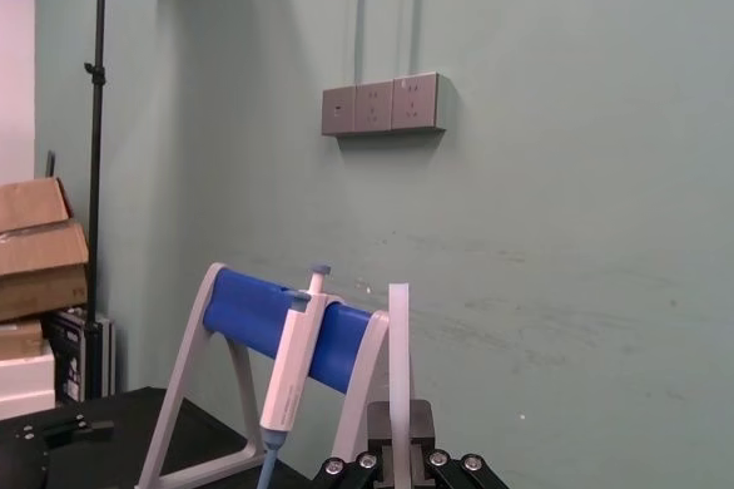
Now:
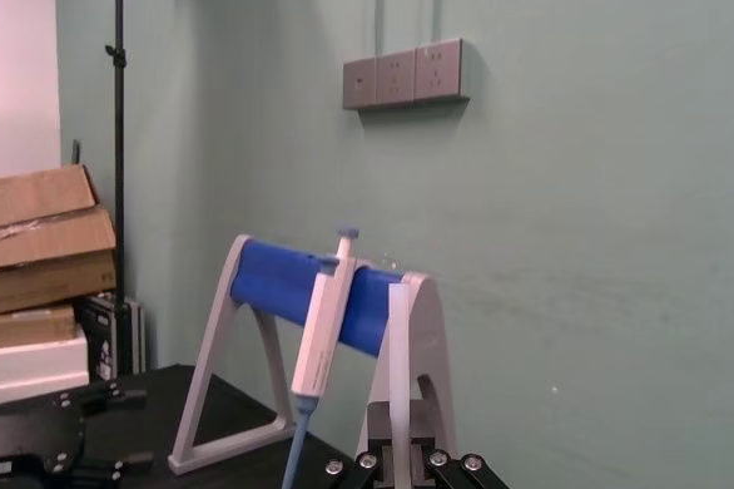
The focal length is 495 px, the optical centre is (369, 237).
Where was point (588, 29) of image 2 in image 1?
[557, 70]
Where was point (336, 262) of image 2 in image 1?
[307, 298]
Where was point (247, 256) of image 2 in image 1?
[221, 285]
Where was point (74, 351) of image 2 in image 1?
[40, 368]
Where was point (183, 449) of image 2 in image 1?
[150, 479]
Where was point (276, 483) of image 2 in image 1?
out of view
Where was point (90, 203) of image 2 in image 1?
[63, 217]
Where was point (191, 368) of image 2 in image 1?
[161, 392]
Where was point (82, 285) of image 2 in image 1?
[51, 300]
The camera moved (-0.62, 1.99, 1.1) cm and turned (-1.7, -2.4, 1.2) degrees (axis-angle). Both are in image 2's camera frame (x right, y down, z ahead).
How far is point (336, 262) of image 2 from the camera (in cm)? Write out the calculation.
Same point in image 1: (307, 298)
Lens distortion: small
Corrected for the turn = (307, 298) rotated by (1.7, 2.4, -1.2) degrees = (329, 284)
Shift in y = 284 - 262 = 22 px
Pixels from centre = 284 - 237 = 47 px
Depth = (focal length * move down - pixels from centre * move ahead) / shift = (495 * 1.99 - 47 * 1.1) / 22 = (985.05 - 51.7) / 22 = 933.35 / 22 = 42.4 cm
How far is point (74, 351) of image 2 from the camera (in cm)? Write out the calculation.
Same point in image 1: (40, 368)
Lens distortion: small
Corrected for the turn = (40, 368) rotated by (1.7, 2.4, -1.2) degrees = (74, 356)
Shift in y = 356 - 351 = 5 px, too small to triangulate
Depth: about 155.0 cm
